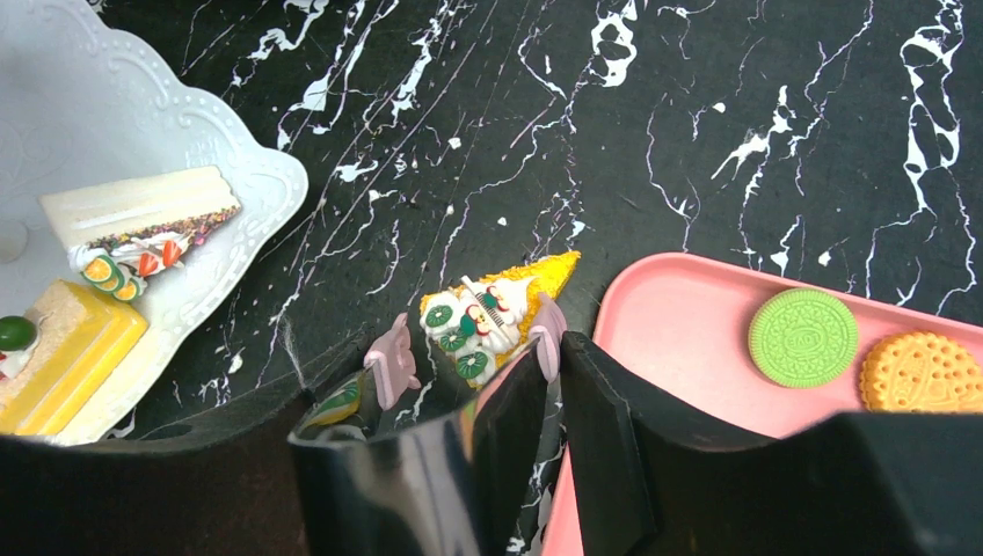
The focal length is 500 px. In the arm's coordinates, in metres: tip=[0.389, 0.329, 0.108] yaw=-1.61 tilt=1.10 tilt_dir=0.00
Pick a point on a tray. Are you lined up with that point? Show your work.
Tray: pixel (684, 348)
Going straight down, the gripper lands at: (481, 357)
Error right in the picture ≈ 0.091 m
Error up in the picture ≈ 0.006 m
Picture right, in the arm's axes = (cos(yaw), sin(yaw)) = (cos(-1.61), sin(-1.61)) = (-0.039, -0.999)
Picture up, in the arm's axes = (-sin(yaw), cos(yaw)) = (0.999, -0.039)
Move = error right × picture right + error up × picture up = 0.091 × (-0.039, -0.999) + 0.006 × (0.999, -0.039) = (0.002, -0.091) m
Target = tip + move = (0.389, 0.329) + (0.002, -0.091) = (0.391, 0.238) m
Distance to move = √(0.002² + (-0.091)²) = 0.091 m
Lined up (within 0.02 m)? 0.091 ≥ 0.02, so no
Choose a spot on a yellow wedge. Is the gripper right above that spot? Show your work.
Yellow wedge: pixel (510, 291)
Going straight down, the gripper lands at: (481, 357)
Error right in the picture ≈ 0.012 m
Error up in the picture ≈ 0.026 m
Picture right, in the arm's axes = (cos(yaw), sin(yaw)) = (cos(-1.61), sin(-1.61)) = (-0.039, -0.999)
Picture up, in the arm's axes = (-sin(yaw), cos(yaw)) = (0.999, -0.039)
Move = error right × picture right + error up × picture up = 0.012 × (-0.039, -0.999) + 0.026 × (0.999, -0.039) = (0.026, -0.013) m
Target = tip + move = (0.389, 0.329) + (0.026, -0.013) = (0.415, 0.316) m
Distance to move = √(0.026² + (-0.013)²) = 0.029 m
Lined up (within 0.02 m)? 0.029 ≥ 0.02, so no
